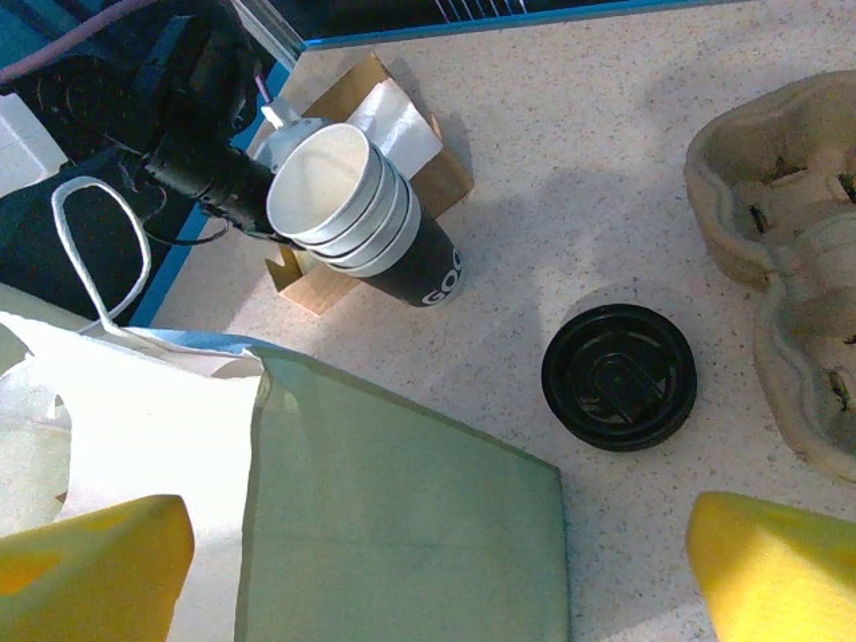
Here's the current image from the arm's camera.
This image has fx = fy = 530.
<question>How far apart sideways are the gripper tips and the cup carrier at column 789, row 254, and in what direction (cm)? Reply in plain English.</question>
<answer>18 centimetres to the right to line up with the cup carrier at column 789, row 254.</answer>
<question>How far away is the coffee at column 417, row 258 from the hand's fingertips (cm)? Reply in plain English.</question>
<answer>I estimate 31 centimetres.</answer>
<question>how much further does the gripper need to advance to be level with the cup carrier at column 789, row 254
I need it in cm. Reply in plain English.</question>
<answer>Close to 18 centimetres.</answer>
